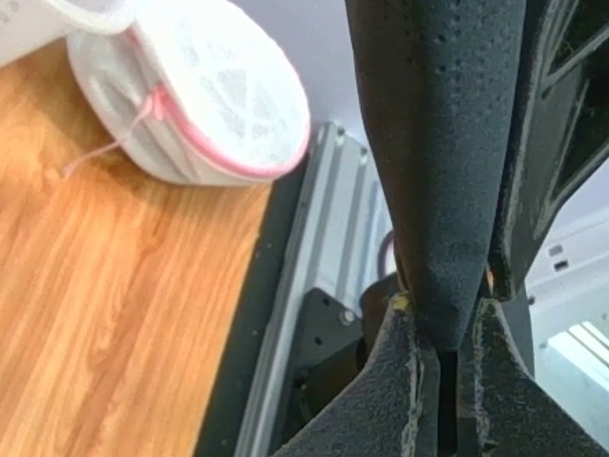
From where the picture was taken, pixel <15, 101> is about 60.0 centimeters away.
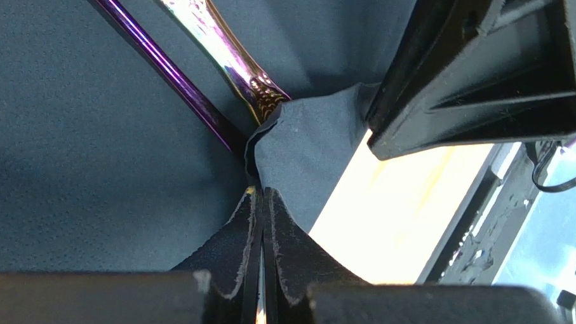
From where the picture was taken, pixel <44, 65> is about 10.6 centimeters away.
